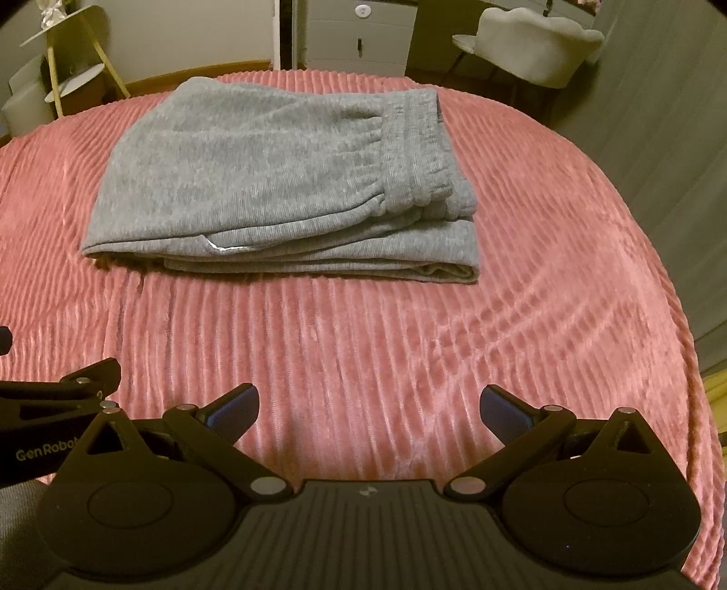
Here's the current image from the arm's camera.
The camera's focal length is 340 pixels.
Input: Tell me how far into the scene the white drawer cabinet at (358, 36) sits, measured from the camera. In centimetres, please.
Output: That's 97.7 cm.
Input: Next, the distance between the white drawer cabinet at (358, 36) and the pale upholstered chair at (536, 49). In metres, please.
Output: Somewhere around 0.658 m.
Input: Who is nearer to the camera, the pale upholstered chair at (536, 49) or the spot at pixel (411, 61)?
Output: Going with the pale upholstered chair at (536, 49).
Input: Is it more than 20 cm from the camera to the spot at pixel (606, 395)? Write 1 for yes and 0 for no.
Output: 1
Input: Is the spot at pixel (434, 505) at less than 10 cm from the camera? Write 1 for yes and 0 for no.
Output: 1
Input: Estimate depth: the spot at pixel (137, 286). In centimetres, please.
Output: About 23.1 cm from the camera.
